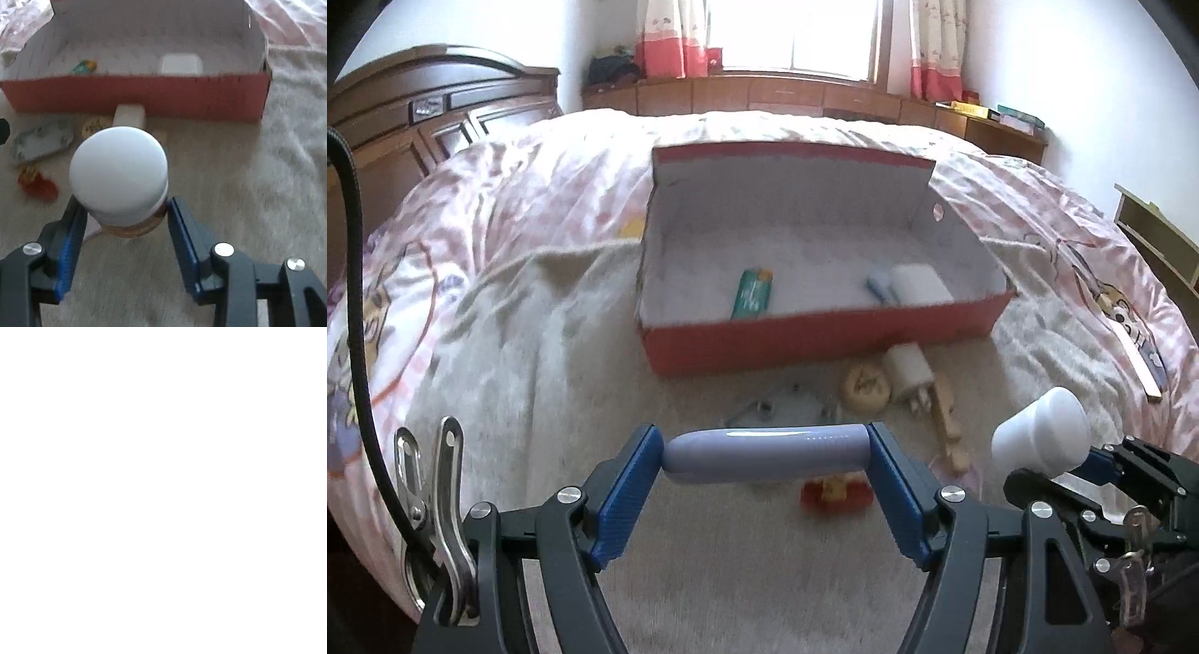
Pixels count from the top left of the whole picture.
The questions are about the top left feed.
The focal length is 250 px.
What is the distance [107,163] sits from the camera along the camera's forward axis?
9.6cm

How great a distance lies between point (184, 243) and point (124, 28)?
1.070 ft

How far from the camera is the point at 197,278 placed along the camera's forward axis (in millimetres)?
72

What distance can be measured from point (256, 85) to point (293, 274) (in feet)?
0.510

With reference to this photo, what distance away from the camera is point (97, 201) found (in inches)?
3.52

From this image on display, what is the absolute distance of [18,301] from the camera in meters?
0.050

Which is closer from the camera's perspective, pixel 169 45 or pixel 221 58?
pixel 221 58

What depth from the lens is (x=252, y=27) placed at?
24.5 centimetres

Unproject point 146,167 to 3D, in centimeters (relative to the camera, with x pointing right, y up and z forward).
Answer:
(-0.7, -0.2, 9.5)

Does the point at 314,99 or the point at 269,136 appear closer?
the point at 269,136

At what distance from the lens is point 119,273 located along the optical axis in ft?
0.496

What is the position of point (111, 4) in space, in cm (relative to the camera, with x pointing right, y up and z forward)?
(-6.4, 21.8, 28.4)

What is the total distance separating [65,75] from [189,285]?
195 millimetres

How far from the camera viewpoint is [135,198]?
0.090 metres

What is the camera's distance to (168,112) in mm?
221

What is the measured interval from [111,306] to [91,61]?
0.263m

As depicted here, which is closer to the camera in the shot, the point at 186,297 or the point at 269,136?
the point at 186,297
